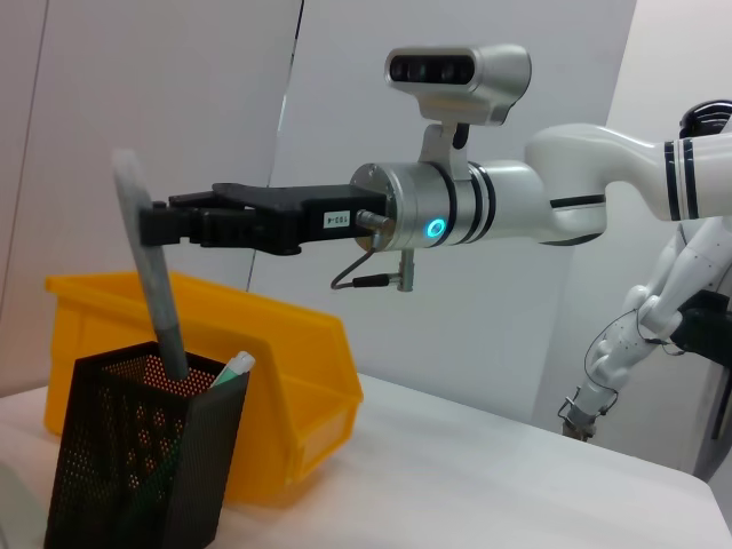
* **sensor-to-point (22, 208) distance (m):** 0.562
* **camera range to the pen holder near (135, 460) (m):** 0.367
* **z offset point (715, 472) from point (45, 229) (m):** 1.325
* **point (635, 467) depth from viewpoint (m):** 0.754
* **camera depth of point (48, 526) (m):** 0.388
* **shallower of point (439, 328) and point (440, 494):** point (440, 494)
* **distance the pen holder near (135, 460) to point (45, 229) (m):** 0.299
